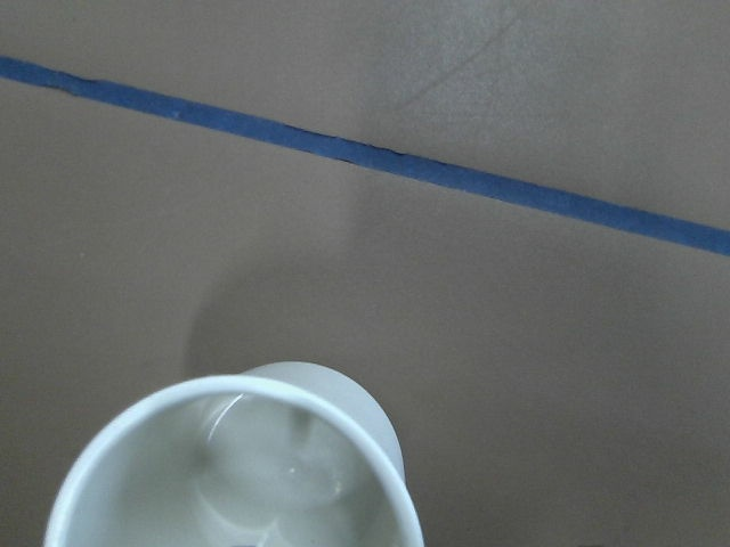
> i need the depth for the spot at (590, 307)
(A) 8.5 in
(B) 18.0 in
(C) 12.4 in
A
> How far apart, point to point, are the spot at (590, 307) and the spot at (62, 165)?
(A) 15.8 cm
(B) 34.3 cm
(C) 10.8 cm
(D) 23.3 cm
D
